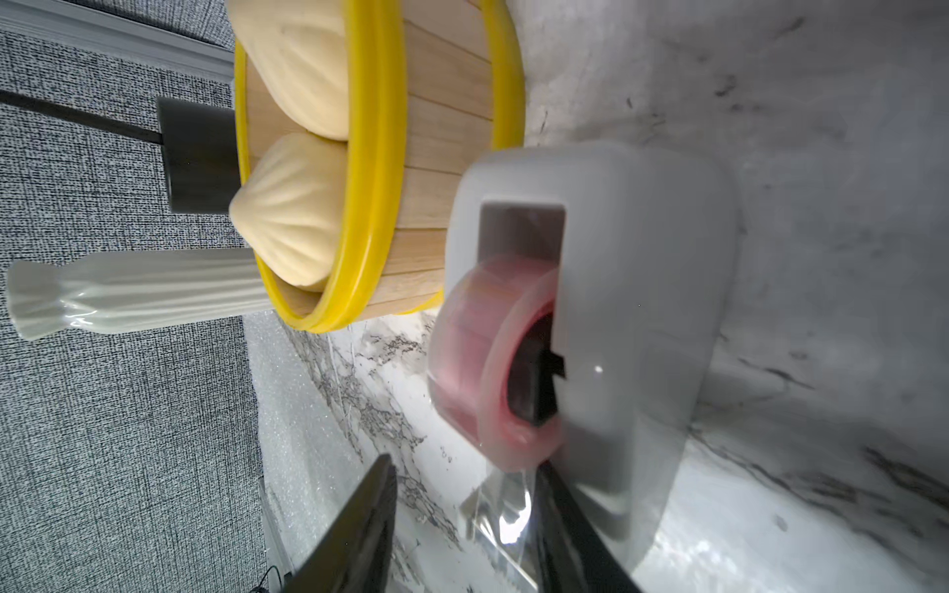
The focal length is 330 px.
For a straight-on approach to the tape roll, what lateral and vertical repositioning does the gripper need first (centimetres)?
0.8 to the right, then 5.8 up

what depth is the slim white ribbed vase at
Measure in centimetres. Number only.
24.0

Could you tell me how far to the left or right the slim white ribbed vase is from the fingers (centimetres)?
25.2 to the left

Depth of the tape roll from the viewer (centimetres)? Number only.
6.5

